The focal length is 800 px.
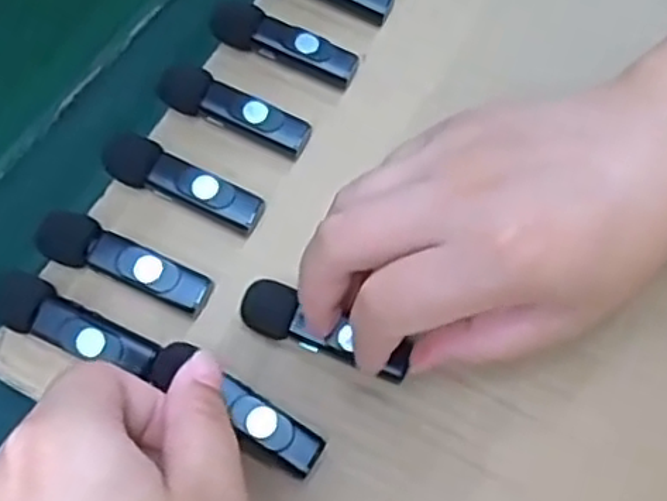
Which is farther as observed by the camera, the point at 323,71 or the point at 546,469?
the point at 323,71

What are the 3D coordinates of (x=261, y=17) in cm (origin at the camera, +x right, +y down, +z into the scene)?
(-3.1, -10.0, 34.4)

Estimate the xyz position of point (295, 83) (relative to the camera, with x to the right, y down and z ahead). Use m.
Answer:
(-0.017, -0.072, 0.348)

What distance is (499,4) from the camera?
362 mm

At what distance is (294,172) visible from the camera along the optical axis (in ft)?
1.10

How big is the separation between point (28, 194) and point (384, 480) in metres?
0.21

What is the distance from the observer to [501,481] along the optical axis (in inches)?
11.44

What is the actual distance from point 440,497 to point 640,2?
24.5 centimetres

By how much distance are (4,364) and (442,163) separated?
175 millimetres

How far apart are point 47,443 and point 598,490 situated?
0.19 metres

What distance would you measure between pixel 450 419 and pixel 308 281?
82 millimetres

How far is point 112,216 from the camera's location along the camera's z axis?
32.6cm

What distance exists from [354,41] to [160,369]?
16.6 cm

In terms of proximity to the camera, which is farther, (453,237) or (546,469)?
(546,469)

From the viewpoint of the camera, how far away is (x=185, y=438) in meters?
0.22

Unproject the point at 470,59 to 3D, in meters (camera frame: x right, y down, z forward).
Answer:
(0.062, -0.086, 0.357)

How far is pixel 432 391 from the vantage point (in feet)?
0.99

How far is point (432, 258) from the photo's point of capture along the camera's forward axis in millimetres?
239

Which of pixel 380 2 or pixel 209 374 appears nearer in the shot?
pixel 209 374

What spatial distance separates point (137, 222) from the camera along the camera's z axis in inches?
12.81

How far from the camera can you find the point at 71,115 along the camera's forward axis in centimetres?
40.5

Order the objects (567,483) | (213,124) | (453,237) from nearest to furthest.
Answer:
1. (453,237)
2. (567,483)
3. (213,124)

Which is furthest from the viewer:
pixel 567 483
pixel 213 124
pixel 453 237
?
pixel 213 124
